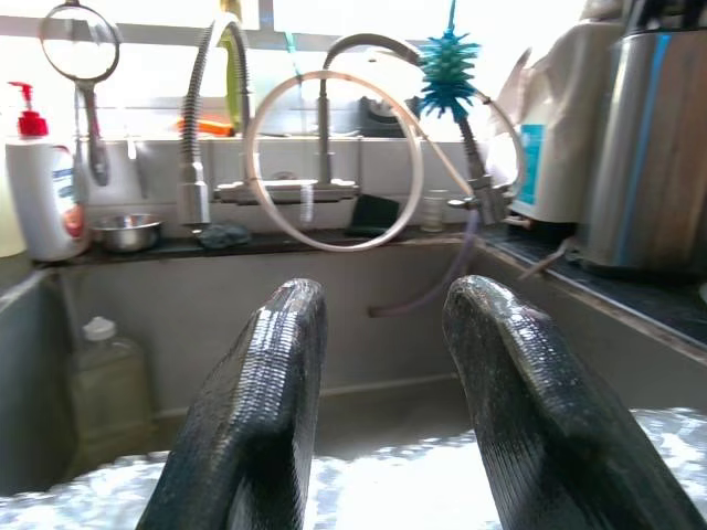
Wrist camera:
**Question:** Does moving the faucet to the image centre require decreasing its x-coordinate?
(A) yes
(B) no
**Answer:** B

**Question:** Would rotating the camera to the left push the faucet further from the centre of view?
(A) yes
(B) no
**Answer:** B

**Question:** To move the bowl at pixel (134,232) toward the frame edge it is already nearest, should the wrist yaw right or left?
(A) left
(B) right
**Answer:** B

